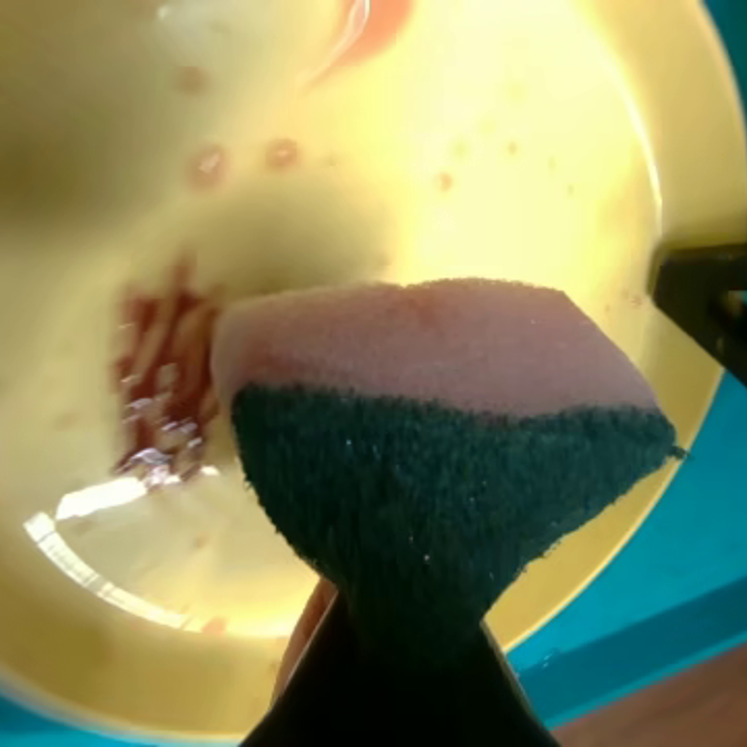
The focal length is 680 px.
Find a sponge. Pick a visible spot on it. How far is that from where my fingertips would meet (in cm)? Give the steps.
Where the fingertips would meet: at (392, 614), depth ≈ 9.5 cm
Sponge: at (449, 422), depth ≈ 6.3 cm
Ahead = object depth - fingertip depth = 6.3 - 9.5 = -3.2 cm
Right of the fingertips ≈ 0.6 cm
Down from the fingertips ≈ -2.9 cm
Distance = sqrt(ahead^2 + right^2 + down^2) = sqrt((-3.2)^2 + 0.6^2 + (-2.9)^2) = 4.4 cm
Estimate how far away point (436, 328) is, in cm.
7.6
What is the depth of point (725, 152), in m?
0.161
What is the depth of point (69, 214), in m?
0.108
